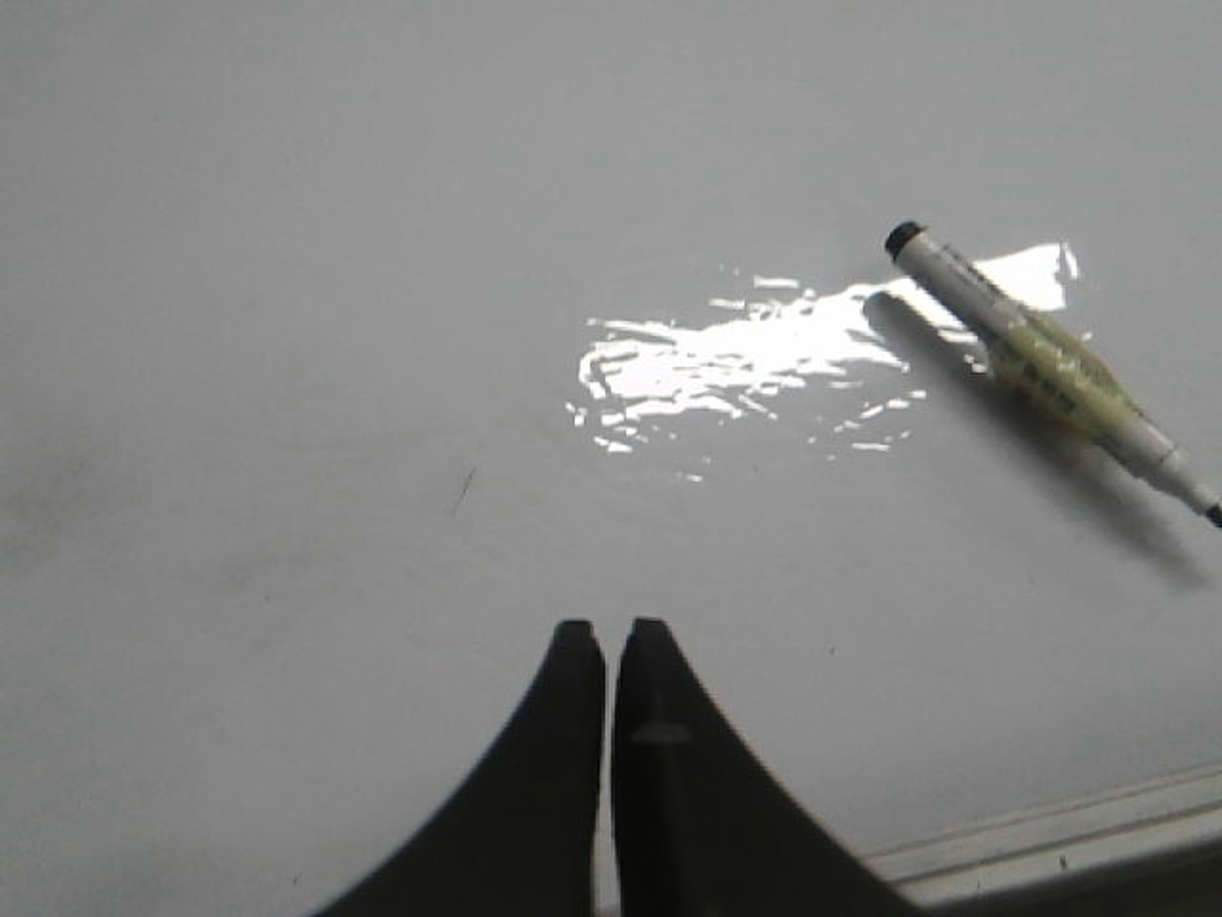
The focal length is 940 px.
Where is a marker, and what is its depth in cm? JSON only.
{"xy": [1037, 358], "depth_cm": 27.6}
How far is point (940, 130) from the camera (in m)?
0.342
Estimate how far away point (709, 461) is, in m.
0.290
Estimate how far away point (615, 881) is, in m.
0.105
